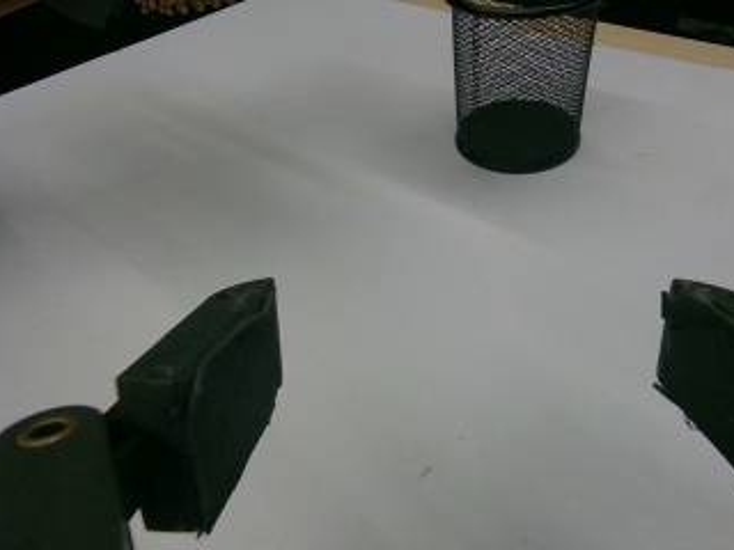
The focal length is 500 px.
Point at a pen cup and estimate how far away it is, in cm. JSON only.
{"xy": [521, 40], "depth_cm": 25.3}
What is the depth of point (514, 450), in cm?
19.2
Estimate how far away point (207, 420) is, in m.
0.07
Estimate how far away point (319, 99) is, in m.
0.40
